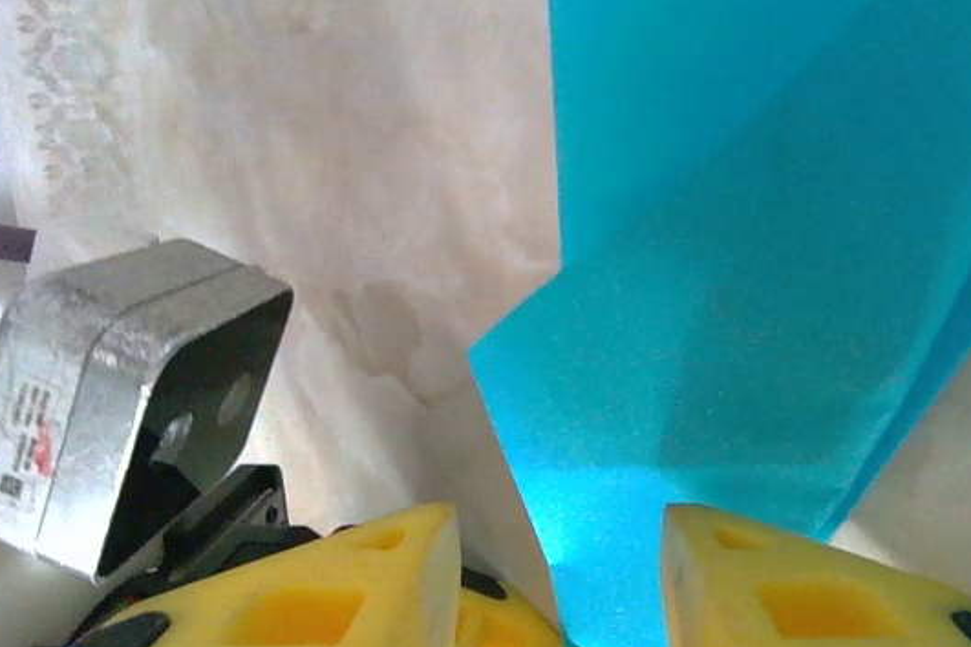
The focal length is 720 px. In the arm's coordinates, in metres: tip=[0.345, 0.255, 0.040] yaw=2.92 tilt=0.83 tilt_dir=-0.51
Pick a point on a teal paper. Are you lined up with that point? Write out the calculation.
Teal paper: pixel (763, 313)
Where the gripper would land if lowered straight down: (650, 488)
Offset right in the image ≈ 0.013 m
Offset up in the image ≈ 0.029 m
Image right, in the arm's axes = (cos(yaw), sin(yaw)) = (cos(2.92), sin(2.92)) = (-0.976, 0.220)
Image up, in the arm's axes = (-sin(yaw), cos(yaw)) = (-0.220, -0.976)
Move = offset right × image right + offset up × image up = 0.013 × (-0.976, 0.220) + 0.029 × (-0.220, -0.976) = (-0.019, -0.025) m
Target = tip + move = (0.345, 0.255) + (-0.019, -0.025) = (0.326, 0.230) m
Distance to move = √((-0.019)² + (-0.025)²) = 0.031 m
Lined up (within 0.02 m)? 0.031 ≥ 0.02, so no
